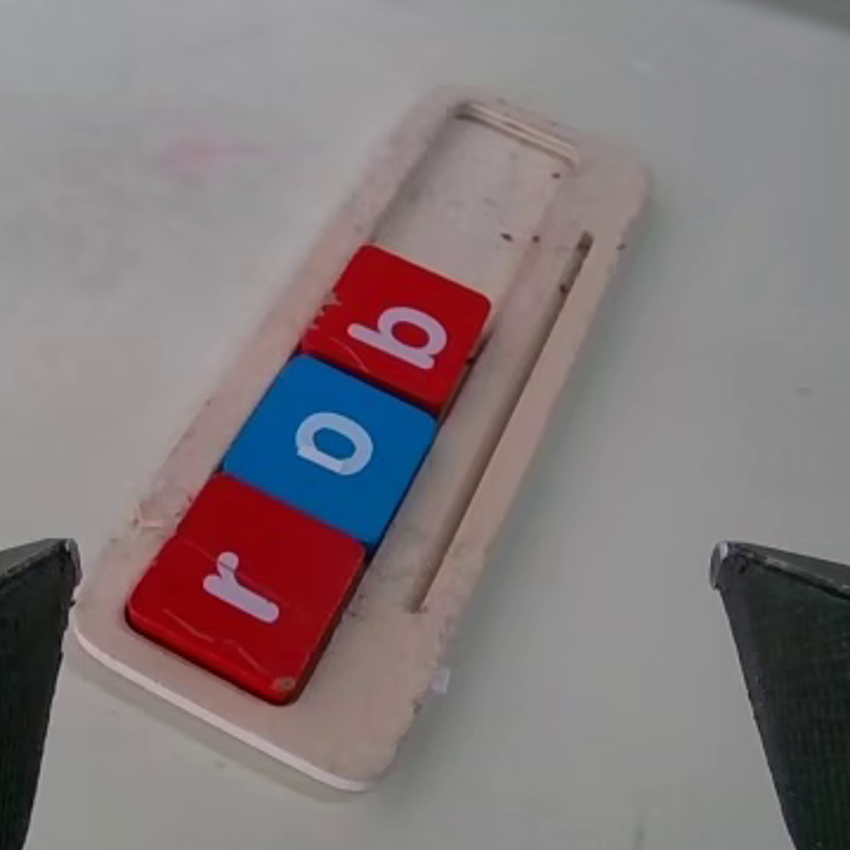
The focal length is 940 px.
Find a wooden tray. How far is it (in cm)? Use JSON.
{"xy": [515, 206], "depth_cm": 21.6}
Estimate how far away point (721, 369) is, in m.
0.20
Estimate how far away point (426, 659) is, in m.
0.16
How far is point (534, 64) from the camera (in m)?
0.24
